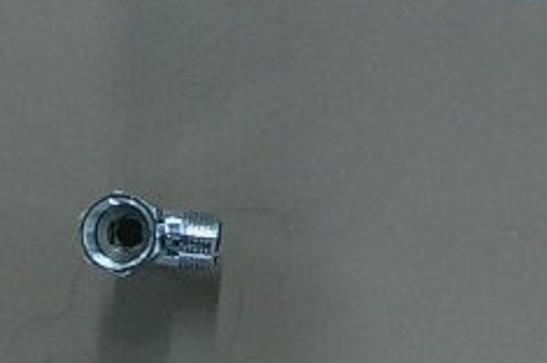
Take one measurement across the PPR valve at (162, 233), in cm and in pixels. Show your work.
Actual size: about 4.5 cm
Edge pixels: (80, 233), (219, 233)
Size in pixels = 219 - 80 = 139 px
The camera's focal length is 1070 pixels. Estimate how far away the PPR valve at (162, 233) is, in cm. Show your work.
Distance = focal length * actual size / size in pixels = 1070 * 4.5 / 139 = 34.6 cm
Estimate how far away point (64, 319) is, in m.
0.387
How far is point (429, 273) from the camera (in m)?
0.387
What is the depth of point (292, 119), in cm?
39.1
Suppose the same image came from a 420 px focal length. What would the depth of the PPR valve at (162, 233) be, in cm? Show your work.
Distance = focal length * actual size / size in pixels = 420 * 4.5 / 139 = 13.6 cm
